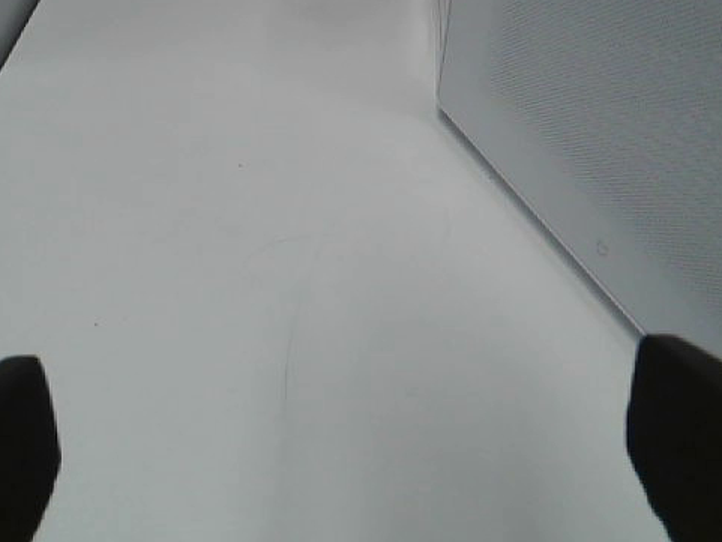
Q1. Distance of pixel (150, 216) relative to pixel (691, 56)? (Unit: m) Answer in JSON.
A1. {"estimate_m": 0.329}

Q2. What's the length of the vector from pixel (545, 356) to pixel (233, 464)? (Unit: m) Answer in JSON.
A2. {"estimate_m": 0.184}

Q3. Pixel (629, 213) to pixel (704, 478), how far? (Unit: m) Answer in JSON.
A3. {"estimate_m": 0.311}

